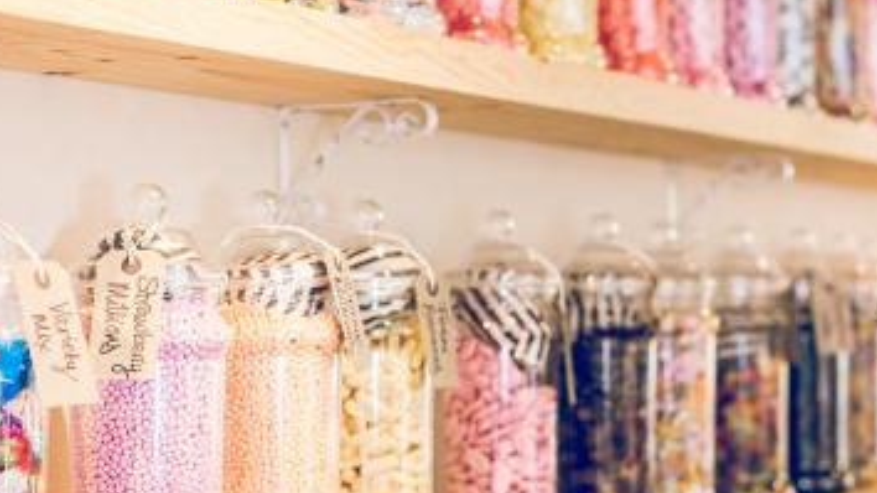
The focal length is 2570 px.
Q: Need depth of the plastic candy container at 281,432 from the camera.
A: Around 166.8 cm.
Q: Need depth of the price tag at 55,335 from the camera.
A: Around 147.7 cm.
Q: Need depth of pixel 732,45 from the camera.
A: Around 221.9 cm.
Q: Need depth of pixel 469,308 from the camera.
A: Around 190.5 cm.
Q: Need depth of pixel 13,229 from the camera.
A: Around 167.4 cm.
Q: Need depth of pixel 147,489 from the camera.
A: Around 156.7 cm.
